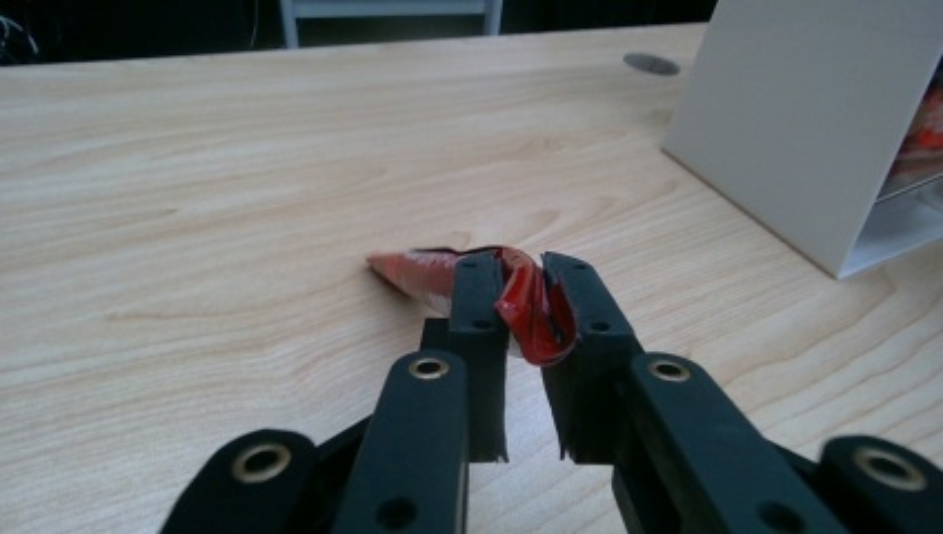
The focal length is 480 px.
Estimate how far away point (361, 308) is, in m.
0.184
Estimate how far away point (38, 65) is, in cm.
29.7
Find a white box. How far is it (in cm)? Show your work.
Position in the image: (801, 123)
Opposite edges: (668, 139), (901, 139)
Size in the image = 901 - 668 = 233 px
Actual size ≈ 11.5 cm
Depth = focal length * actual size / size in the image = 480 * 11.5 / 233 = 23.7 cm
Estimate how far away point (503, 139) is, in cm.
29.1
